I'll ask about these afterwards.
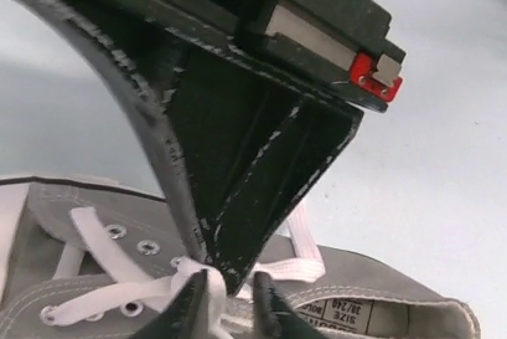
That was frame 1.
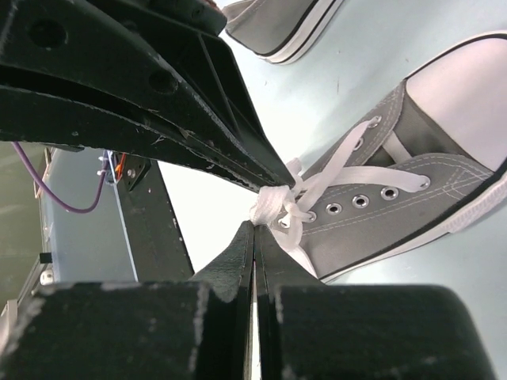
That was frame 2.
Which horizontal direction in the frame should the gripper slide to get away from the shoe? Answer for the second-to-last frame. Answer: right
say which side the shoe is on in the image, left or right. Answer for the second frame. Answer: right
